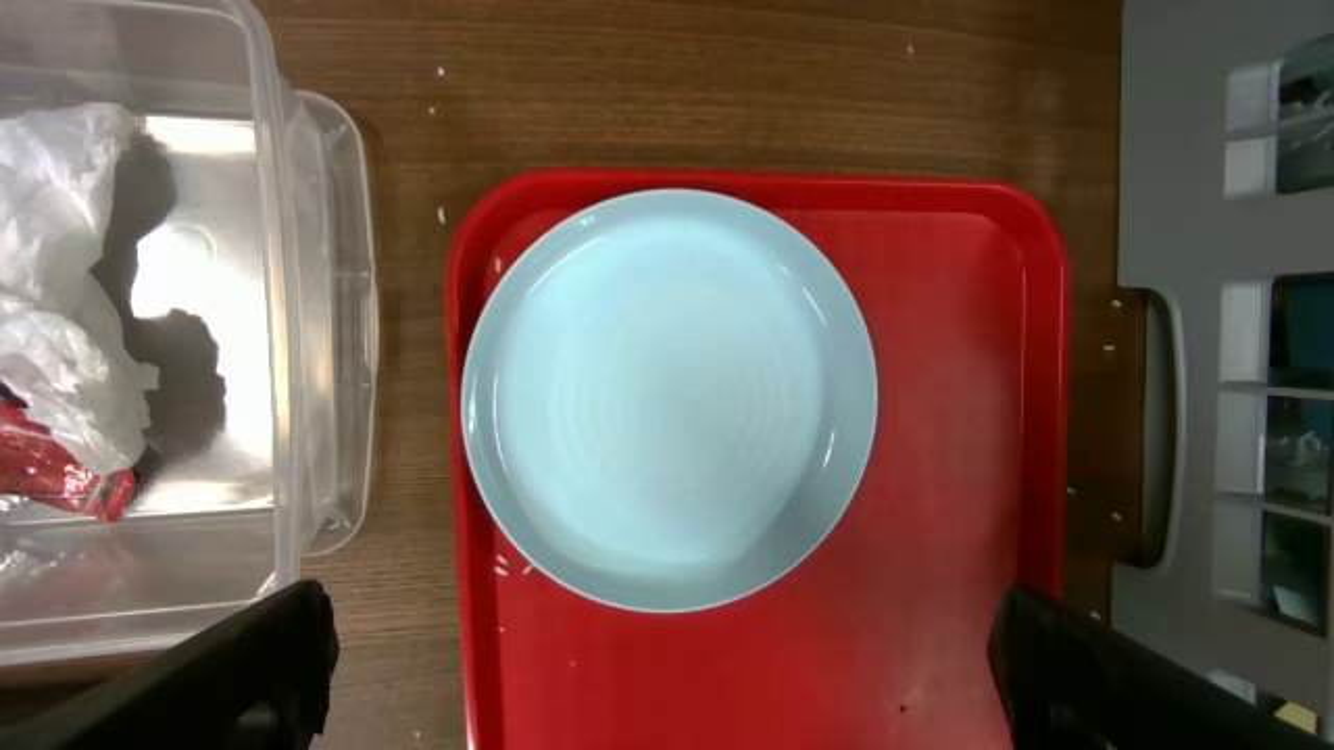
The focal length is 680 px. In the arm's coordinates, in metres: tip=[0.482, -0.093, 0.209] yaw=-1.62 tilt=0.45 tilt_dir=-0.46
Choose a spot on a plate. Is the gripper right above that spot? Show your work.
Plate: pixel (670, 409)
Going straight down, the gripper lands at: (572, 430)
Gap right in the image ≈ 0.045 m
Gap up in the image ≈ 0.009 m
Image right, in the arm's axes = (cos(yaw), sin(yaw)) = (cos(-1.62), sin(-1.62)) = (-0.049, -0.999)
Image up, in the arm's axes = (-sin(yaw), cos(yaw)) = (0.999, -0.049)
Move = gap right × image right + gap up × image up = 0.045 × (-0.049, -0.999) + 0.009 × (0.999, -0.049) = (0.007, -0.045) m
Target = tip + move = (0.482, -0.093) + (0.007, -0.045) = (0.489, -0.138) m
Distance to move = √(0.007² + (-0.045)²) = 0.046 m
Lined up (within 0.02 m)? 0.046 ≥ 0.02, so no
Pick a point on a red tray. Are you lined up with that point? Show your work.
Red tray: pixel (836, 663)
Going straight down, the gripper lands at: (572, 430)
Gap right in the image ≈ 0.134 m
Gap up in the image ≈ -0.122 m
Image right, in the arm's axes = (cos(yaw), sin(yaw)) = (cos(-1.62), sin(-1.62)) = (-0.049, -0.999)
Image up, in the arm's axes = (-sin(yaw), cos(yaw)) = (0.999, -0.049)
Move = gap right × image right + gap up × image up = 0.134 × (-0.049, -0.999) + (-0.122) × (0.999, -0.049) = (-0.128, -0.128) m
Target = tip + move = (0.482, -0.093) + (-0.128, -0.128) = (0.354, -0.221) m
Distance to move = √((-0.128)² + (-0.128)²) = 0.181 m
Lined up (within 0.02 m)? 0.181 ≥ 0.02, so no
